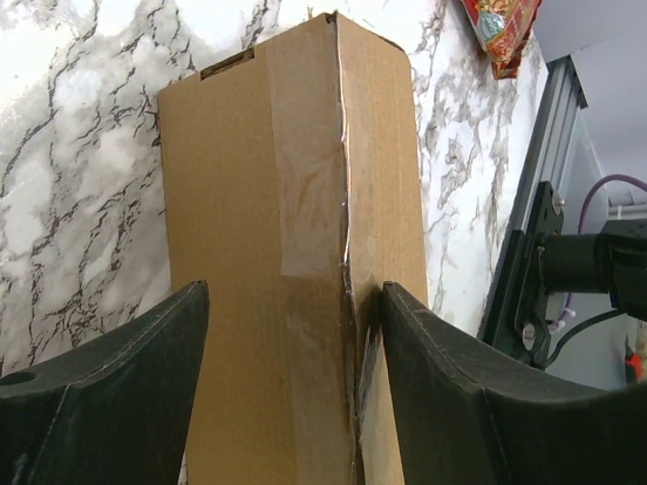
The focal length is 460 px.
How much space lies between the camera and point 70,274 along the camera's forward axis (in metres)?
0.166

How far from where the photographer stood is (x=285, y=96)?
0.475 feet

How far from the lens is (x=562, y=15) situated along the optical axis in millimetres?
589

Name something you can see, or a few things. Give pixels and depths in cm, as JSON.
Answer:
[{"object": "express box", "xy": [274, 243], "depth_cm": 15.0}]

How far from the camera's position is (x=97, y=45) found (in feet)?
0.578

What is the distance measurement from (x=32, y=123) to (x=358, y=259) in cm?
12.5

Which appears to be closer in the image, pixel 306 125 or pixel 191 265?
pixel 306 125

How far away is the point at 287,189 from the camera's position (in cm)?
14.5

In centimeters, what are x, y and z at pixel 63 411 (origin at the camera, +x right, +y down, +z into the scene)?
(-3.6, 2.4, 6.3)

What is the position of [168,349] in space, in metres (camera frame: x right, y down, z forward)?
(-0.036, 0.025, 0.107)

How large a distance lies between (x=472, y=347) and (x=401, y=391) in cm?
2.9

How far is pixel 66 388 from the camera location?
66mm

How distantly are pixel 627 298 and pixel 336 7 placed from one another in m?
0.369

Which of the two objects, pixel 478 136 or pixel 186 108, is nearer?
pixel 186 108

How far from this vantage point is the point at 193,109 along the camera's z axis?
6.89 inches

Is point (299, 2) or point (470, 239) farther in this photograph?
point (470, 239)

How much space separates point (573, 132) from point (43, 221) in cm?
68.4

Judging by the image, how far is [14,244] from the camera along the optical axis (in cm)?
15.4
